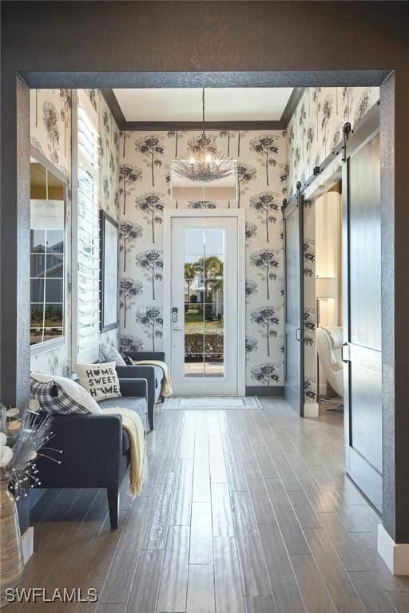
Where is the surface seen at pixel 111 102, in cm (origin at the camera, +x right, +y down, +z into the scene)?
(-108, -236, 575)

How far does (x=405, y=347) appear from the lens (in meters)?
2.30

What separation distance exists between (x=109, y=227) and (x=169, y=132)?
5.85 feet

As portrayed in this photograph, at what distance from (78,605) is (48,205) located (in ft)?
8.51

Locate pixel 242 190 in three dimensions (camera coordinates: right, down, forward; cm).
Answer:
(51, -155, 664)

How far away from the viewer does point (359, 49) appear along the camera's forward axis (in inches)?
90.5

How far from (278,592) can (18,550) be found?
115 cm

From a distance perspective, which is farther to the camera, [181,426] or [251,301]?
[251,301]

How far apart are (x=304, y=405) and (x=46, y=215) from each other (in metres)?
3.40

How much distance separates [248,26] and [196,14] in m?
0.24

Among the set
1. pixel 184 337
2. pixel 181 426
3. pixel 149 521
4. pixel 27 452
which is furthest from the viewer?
pixel 184 337

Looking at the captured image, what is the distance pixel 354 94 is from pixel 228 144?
316 cm

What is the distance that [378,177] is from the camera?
2.96 metres

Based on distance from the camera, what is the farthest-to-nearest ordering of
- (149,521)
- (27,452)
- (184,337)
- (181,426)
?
(184,337)
(181,426)
(149,521)
(27,452)

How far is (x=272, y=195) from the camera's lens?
21.8 feet

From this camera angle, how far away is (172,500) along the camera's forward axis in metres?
3.14

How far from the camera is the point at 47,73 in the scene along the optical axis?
7.62 feet

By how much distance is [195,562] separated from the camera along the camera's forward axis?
7.84ft

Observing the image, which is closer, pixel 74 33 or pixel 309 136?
pixel 74 33

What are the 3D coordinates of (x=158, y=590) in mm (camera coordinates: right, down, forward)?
(-199, 1231, 2154)

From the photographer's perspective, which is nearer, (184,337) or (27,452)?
(27,452)

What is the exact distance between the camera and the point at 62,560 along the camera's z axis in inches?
94.6

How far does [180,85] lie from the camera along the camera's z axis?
8.12 feet
